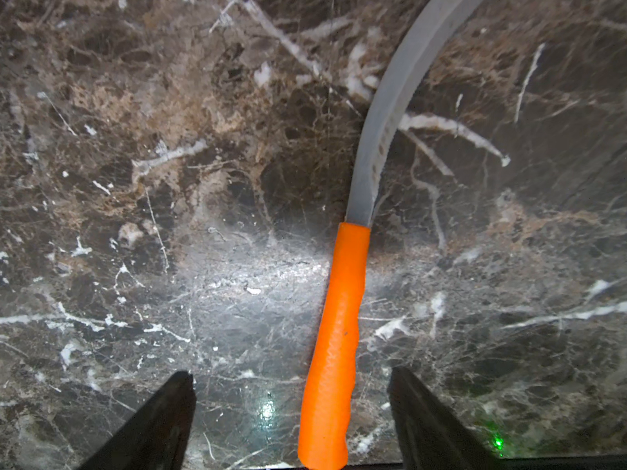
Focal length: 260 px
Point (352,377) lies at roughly 15.3 cm from the camera.
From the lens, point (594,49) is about 11.4 cm away.
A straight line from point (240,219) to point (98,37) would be 10.1 cm long.
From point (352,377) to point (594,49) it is 17.5 cm.
